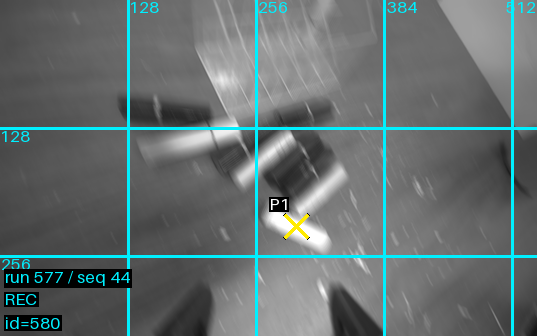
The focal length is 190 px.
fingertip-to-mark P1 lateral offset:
right: 27 mm
